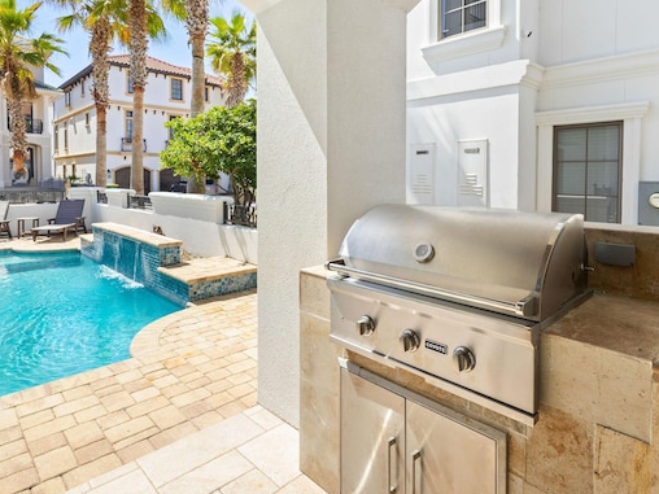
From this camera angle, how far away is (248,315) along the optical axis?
6.02 metres

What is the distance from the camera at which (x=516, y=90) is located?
650cm

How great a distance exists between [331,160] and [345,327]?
1.05 m

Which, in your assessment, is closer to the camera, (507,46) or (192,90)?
(507,46)

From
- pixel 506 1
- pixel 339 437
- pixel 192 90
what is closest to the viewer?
pixel 339 437

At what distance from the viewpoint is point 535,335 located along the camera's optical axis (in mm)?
1449

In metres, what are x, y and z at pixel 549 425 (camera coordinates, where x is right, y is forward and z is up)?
(0.76, 1.48, -0.62)

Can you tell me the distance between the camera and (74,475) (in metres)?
2.70

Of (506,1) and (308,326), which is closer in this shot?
(308,326)

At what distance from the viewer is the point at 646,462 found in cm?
125

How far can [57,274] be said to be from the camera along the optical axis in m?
9.79

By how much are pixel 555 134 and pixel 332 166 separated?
5646 mm

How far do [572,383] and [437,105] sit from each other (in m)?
6.76

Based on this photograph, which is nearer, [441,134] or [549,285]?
[549,285]

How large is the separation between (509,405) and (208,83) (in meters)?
30.9

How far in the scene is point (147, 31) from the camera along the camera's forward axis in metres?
14.7

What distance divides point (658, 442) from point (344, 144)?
2077 millimetres

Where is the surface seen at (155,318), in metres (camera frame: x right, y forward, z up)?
(-2.69, 6.76, -1.10)

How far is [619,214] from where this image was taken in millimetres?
6288

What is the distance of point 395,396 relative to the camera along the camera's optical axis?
1948 millimetres

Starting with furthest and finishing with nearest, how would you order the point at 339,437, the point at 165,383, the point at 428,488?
1. the point at 165,383
2. the point at 339,437
3. the point at 428,488

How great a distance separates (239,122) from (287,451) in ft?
23.3

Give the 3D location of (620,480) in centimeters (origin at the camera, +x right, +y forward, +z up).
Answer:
(90, 132, -72)
